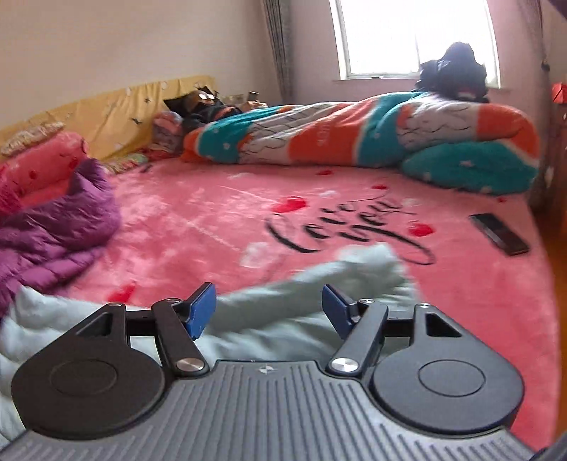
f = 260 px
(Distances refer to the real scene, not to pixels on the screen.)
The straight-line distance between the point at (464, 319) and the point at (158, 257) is 0.435 meters.
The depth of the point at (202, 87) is 1.677 meters.
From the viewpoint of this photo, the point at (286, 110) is 0.962 meters away.
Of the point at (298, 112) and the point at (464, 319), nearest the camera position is the point at (464, 319).
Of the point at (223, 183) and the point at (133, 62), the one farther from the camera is the point at (133, 62).
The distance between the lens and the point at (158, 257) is 0.409 meters.
